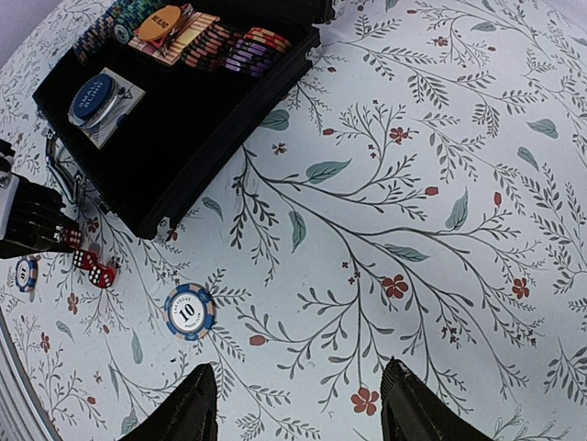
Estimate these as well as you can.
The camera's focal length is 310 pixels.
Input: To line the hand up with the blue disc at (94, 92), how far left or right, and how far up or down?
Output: left 18.6 centimetres; up 9.4 centimetres
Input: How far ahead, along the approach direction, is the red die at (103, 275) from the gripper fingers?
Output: approximately 11.1 centimetres
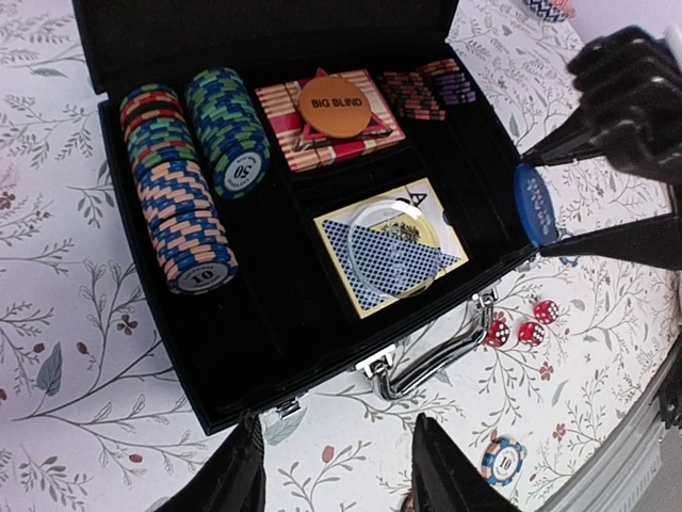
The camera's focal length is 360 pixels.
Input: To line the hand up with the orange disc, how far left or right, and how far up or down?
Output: left 0.3 centimetres; up 7.5 centimetres
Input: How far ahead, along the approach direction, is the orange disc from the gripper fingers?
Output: approximately 17.4 centimetres
